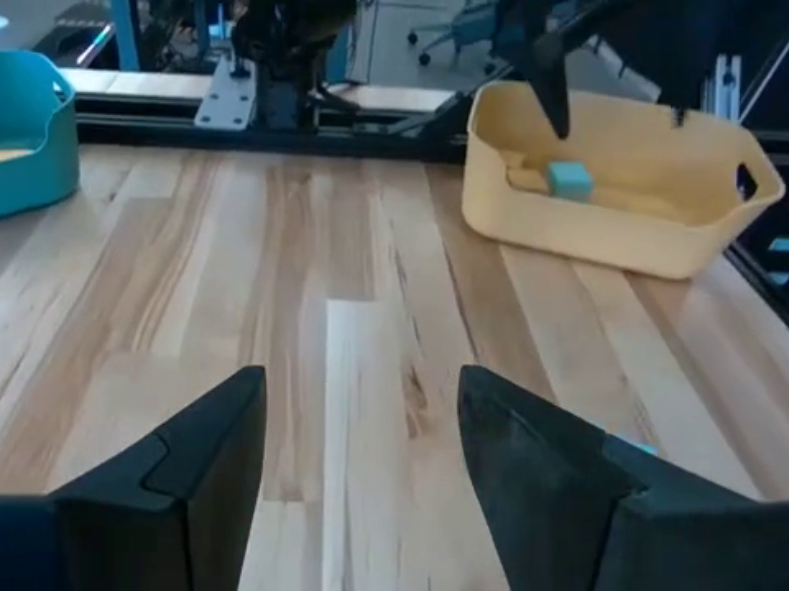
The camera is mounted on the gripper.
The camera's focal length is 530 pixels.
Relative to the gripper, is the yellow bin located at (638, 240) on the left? No
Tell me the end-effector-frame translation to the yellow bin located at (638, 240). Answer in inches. Right by 8.4 in, then down by 1.3 in, then forward by 10.5 in
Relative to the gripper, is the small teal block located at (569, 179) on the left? No
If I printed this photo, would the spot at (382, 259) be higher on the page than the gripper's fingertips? Yes
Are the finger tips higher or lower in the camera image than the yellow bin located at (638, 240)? Lower
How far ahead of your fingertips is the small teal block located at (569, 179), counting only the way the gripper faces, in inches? 13.6 in
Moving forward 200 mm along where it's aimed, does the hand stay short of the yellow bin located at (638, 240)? Yes
